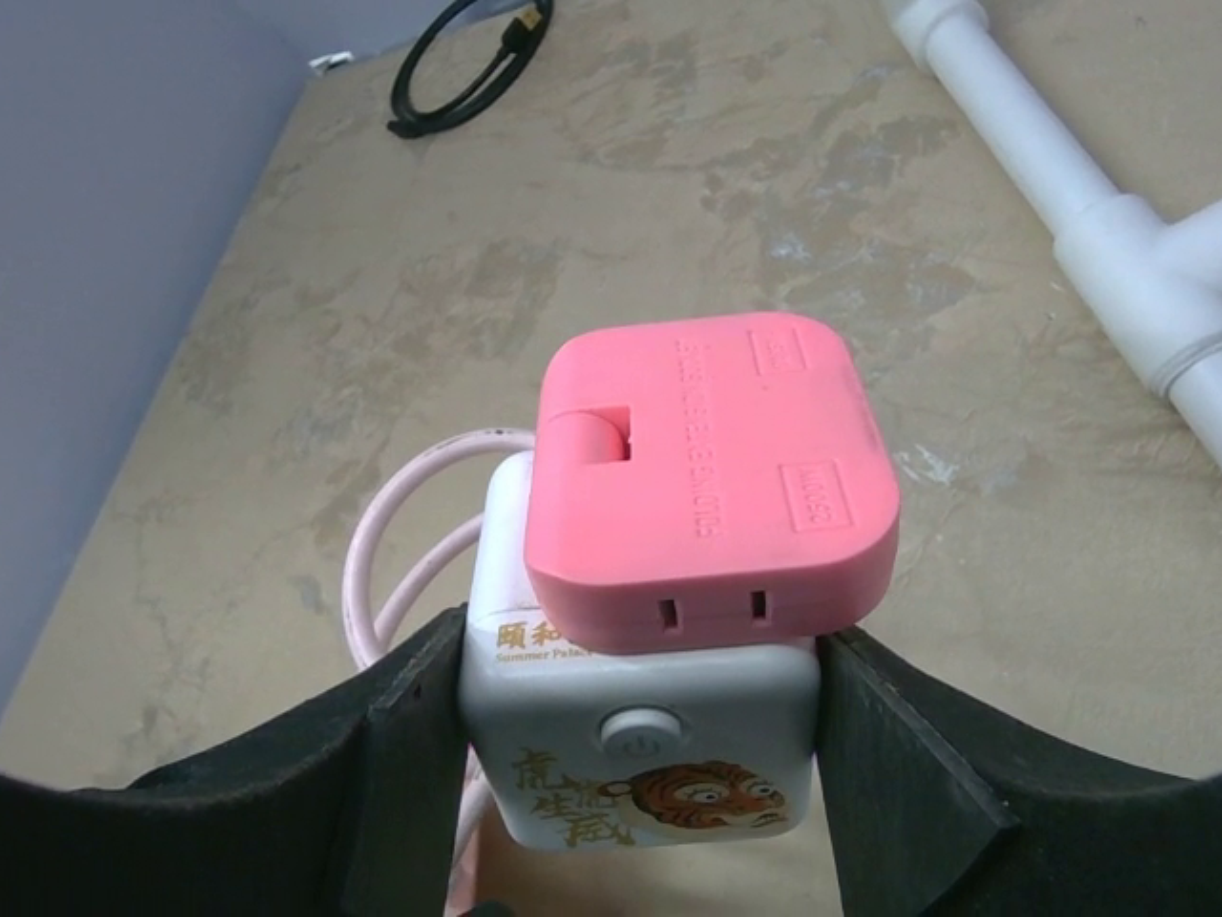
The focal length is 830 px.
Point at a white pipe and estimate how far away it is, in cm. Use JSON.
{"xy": [1205, 325], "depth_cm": 24.7}
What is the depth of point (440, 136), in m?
0.586
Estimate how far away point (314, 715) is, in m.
0.097
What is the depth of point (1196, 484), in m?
0.263
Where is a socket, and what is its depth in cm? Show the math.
Pixel: (709, 478)
Edges: (534, 495), (896, 468)
Apparent size = sqrt((896 - 534)**2 + (495 - 468)**2) = 363 px
Actual size ~ 5.3 cm
Distance from the camera = focal length * actual size / apparent size = 830 * 5.3 / 363 = 12.1 cm
